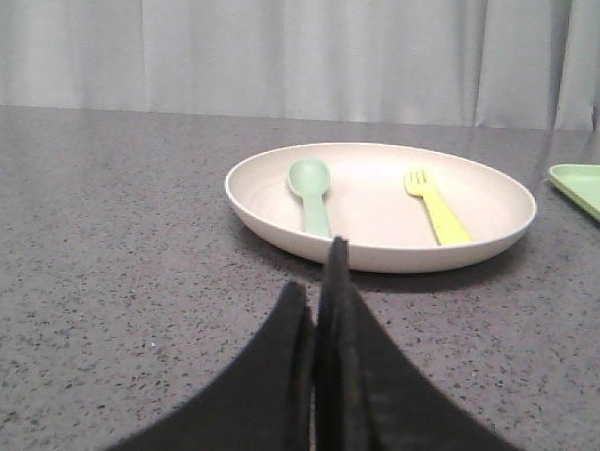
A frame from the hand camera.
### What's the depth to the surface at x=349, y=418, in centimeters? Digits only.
7.7

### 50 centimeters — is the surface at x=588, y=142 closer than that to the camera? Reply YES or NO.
NO

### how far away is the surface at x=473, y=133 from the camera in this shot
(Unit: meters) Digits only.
0.706

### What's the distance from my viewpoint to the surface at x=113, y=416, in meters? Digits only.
0.235

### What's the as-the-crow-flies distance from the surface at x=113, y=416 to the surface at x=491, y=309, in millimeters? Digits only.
202

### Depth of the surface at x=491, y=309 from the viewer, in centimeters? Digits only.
31.5

